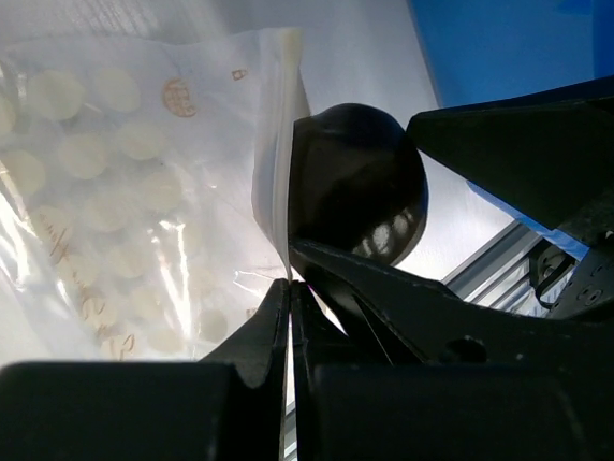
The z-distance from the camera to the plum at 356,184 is 13.4 centimetres.
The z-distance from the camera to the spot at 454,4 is 19.2 centimetres.
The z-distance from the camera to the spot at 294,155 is 13.8 centimetres.
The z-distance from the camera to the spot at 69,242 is 19.0 centimetres.
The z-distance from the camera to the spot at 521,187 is 14.9 centimetres.
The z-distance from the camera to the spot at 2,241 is 17.5 centimetres.
